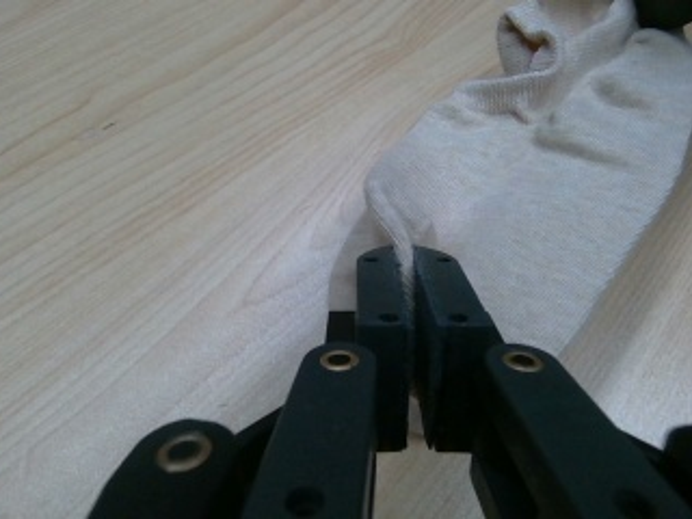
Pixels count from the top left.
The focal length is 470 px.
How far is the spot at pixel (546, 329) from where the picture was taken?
10.2 centimeters.
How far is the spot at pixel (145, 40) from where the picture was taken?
23.3 centimeters.
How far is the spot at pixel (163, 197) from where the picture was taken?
18.2 centimeters.
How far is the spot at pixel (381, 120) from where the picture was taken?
20.2 centimeters.
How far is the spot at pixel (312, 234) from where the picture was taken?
17.2 centimeters.
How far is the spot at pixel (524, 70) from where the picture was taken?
17.8 centimeters.
